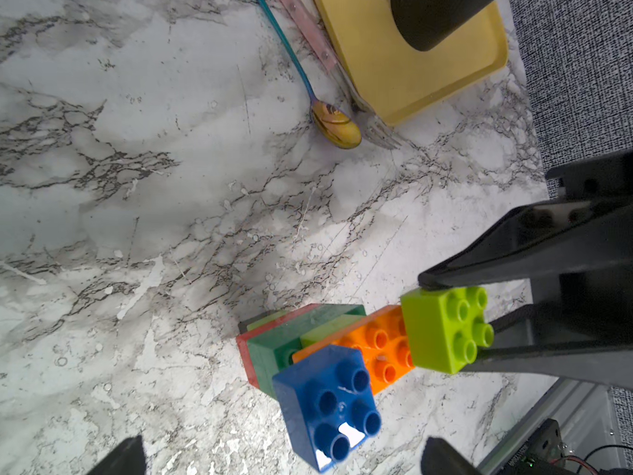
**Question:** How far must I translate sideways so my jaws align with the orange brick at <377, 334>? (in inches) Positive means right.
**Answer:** +1.8

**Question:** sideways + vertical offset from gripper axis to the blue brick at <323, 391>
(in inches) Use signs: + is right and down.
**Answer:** +0.6, -0.2

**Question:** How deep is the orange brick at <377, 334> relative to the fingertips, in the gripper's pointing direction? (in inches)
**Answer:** 2.1

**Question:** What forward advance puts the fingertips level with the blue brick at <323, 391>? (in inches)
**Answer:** 0.8

